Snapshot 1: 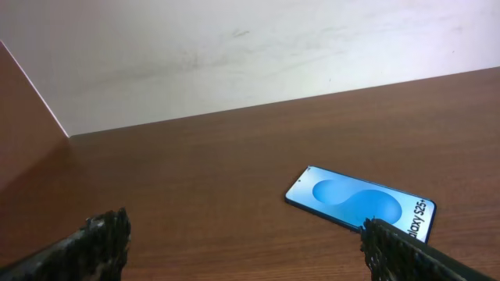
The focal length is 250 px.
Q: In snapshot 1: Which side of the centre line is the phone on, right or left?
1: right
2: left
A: 1
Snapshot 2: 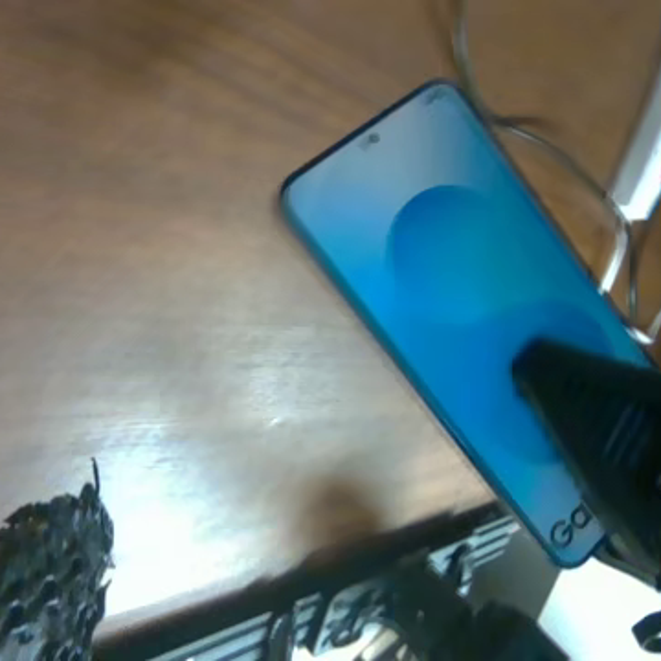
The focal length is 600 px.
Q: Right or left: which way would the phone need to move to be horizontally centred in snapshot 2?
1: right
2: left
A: 2
